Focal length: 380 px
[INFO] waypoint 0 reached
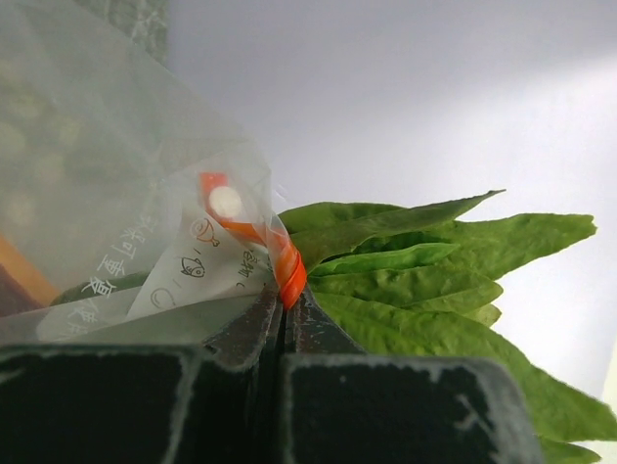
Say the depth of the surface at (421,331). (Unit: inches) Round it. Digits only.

7

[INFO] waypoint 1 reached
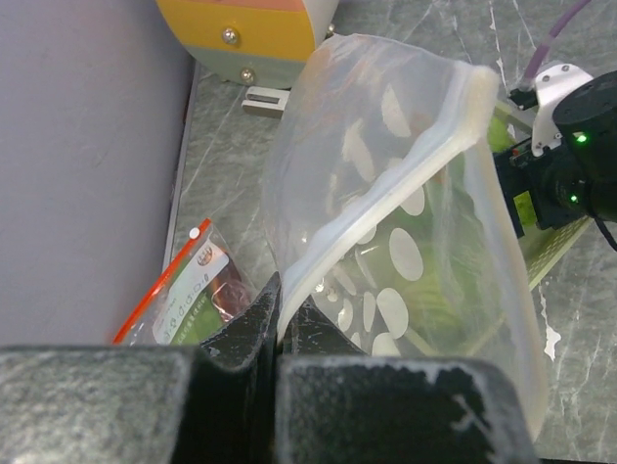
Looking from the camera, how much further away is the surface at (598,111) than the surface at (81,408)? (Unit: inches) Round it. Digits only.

9

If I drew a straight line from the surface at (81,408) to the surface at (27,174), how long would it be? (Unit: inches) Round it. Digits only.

17

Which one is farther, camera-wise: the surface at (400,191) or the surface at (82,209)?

surface at (82,209)

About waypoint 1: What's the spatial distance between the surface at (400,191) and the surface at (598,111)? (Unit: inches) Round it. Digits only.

11

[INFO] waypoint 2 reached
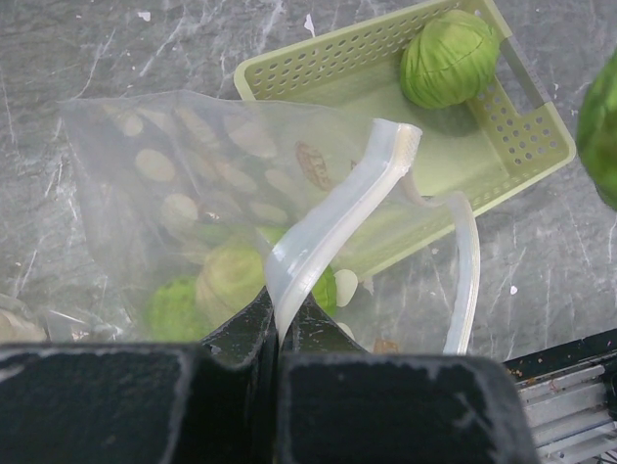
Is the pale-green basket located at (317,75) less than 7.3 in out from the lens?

No.

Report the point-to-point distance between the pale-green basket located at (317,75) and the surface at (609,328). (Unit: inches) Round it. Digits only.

18

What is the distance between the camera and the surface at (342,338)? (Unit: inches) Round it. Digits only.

4

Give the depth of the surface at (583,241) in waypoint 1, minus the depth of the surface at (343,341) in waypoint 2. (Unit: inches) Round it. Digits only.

15

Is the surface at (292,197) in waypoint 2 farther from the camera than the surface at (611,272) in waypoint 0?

No.

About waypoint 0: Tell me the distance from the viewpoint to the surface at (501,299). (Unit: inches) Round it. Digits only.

28

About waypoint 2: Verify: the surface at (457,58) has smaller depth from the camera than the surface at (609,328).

Yes.

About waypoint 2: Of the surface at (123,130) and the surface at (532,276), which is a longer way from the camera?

surface at (532,276)

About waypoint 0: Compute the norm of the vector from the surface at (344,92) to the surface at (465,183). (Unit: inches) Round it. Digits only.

10

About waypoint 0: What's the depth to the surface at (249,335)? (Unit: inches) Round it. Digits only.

3

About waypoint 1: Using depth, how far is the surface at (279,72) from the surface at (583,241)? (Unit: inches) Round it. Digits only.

19

